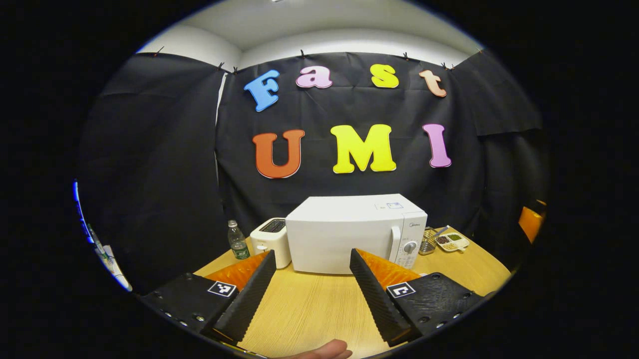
Operator: Measure the white microwave oven at (355, 232) to the white toaster at (271, 240), straight line.
Robot: ~25.2 cm
Operator: Need the closer of the white toaster at (271, 240) and the white microwave oven at (355, 232) to the camera.
Robot: the white microwave oven
Operator: Work out which of the spot at pixel (318, 222) and the spot at pixel (311, 163) is closer to the camera.
Robot: the spot at pixel (318, 222)
Operator: Say the depth of the spot at pixel (306, 257).
Robot: ~41.3 cm
Operator: What's the distance to the spot at pixel (426, 118) from the camera position?
Robot: ~70.7 cm
Operator: At what distance from the camera does the spot at pixel (374, 71) appear?
Robot: ~73.0 cm
